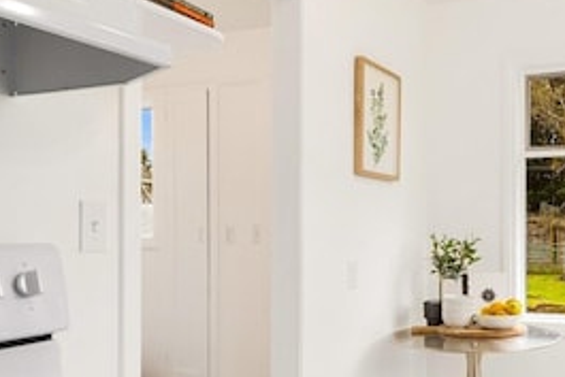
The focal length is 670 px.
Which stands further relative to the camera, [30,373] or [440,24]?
[440,24]

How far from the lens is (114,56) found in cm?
116

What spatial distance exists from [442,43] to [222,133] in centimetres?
152

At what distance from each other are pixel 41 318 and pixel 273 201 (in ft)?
4.24

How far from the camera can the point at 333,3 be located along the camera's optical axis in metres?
2.68

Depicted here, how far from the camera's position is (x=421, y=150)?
11.4 ft

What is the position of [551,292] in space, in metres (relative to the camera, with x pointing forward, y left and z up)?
(3.25, -1.39, -0.54)

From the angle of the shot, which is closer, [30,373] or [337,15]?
[30,373]

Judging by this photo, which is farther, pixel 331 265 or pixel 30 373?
pixel 331 265

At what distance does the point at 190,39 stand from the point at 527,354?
2478 mm

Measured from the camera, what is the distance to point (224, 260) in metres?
4.27

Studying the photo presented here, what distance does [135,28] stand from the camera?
1203mm

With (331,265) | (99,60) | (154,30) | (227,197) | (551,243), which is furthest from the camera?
(227,197)

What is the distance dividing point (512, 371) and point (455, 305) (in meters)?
0.69

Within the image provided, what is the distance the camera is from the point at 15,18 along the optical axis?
3.00 ft

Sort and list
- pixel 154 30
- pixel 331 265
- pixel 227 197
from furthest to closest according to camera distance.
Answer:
pixel 227 197, pixel 331 265, pixel 154 30

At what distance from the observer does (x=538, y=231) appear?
330 cm

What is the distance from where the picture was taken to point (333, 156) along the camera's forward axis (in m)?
2.64

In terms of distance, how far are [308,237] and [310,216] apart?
79mm

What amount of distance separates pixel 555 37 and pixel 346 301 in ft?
5.66

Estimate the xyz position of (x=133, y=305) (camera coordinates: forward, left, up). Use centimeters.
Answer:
(166, 33, -28)

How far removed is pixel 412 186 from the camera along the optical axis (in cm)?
335

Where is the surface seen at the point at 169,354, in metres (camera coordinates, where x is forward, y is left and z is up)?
(4.43, 0.68, -1.05)
